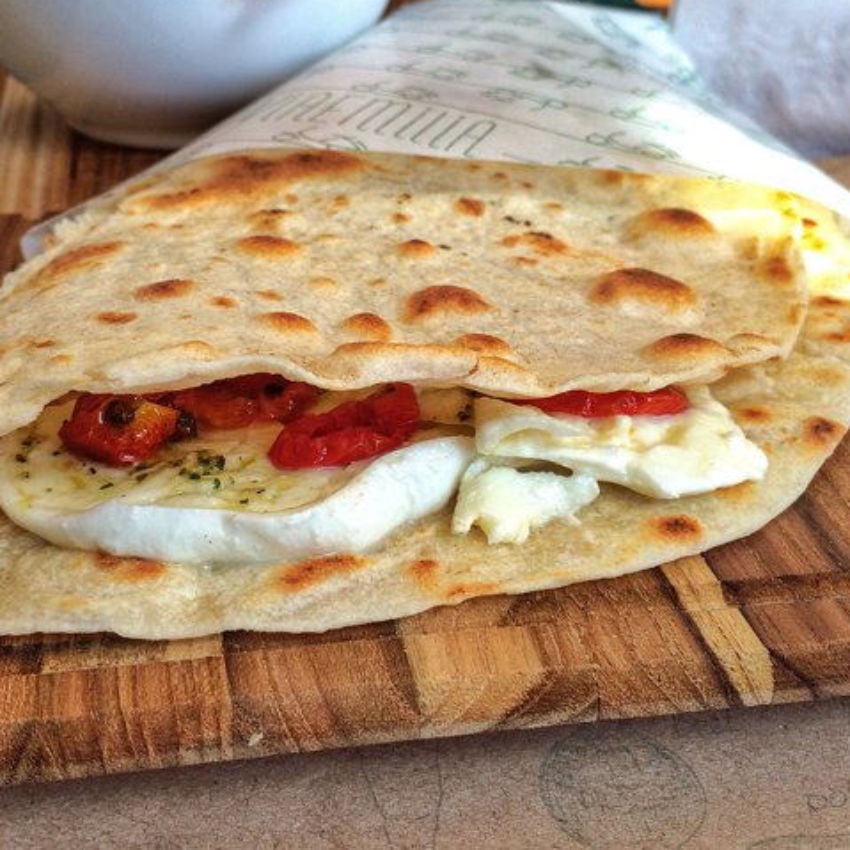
How far back from the lens is the spot at pixel (769, 401)?
(A) 45.7 cm
(B) 64.8 cm
(C) 32.2 cm
Answer:
(C)
How far back from the lens is the roasted tomato at (613, 403)?
(A) 22.0 cm
(B) 31.0 cm
Answer:
(B)
How far back from the lens is the white mozzarella slice at (219, 497)?
(A) 61.5 cm
(B) 29.1 cm
Answer:
(B)
